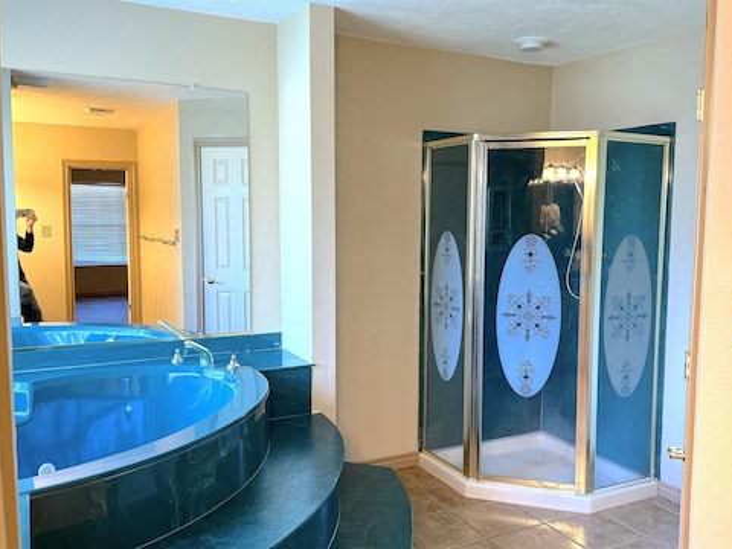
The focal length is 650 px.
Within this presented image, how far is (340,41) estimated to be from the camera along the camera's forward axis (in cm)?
337

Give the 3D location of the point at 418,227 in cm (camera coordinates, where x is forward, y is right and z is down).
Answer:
(368, 30, -26)

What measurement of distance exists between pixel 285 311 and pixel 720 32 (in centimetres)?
248

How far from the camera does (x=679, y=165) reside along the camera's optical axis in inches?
124

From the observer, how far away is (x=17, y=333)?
3040 mm

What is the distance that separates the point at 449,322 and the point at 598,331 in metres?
0.83

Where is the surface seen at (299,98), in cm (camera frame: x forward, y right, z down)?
(307, -31, -82)

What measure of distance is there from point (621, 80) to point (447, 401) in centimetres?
204

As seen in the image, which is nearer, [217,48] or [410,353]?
[217,48]

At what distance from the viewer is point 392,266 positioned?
3.63 m

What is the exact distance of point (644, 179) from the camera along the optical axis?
3.27 m

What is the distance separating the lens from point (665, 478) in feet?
10.7

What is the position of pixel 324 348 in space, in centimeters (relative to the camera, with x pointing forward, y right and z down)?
(316, -20, 36)

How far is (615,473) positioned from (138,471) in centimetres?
242

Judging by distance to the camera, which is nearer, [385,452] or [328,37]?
[328,37]

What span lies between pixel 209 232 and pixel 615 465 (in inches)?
95.6

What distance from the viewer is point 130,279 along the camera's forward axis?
3.33 meters

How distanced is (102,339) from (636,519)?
2704 millimetres

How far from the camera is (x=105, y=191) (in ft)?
10.7

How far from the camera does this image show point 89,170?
3.24 meters
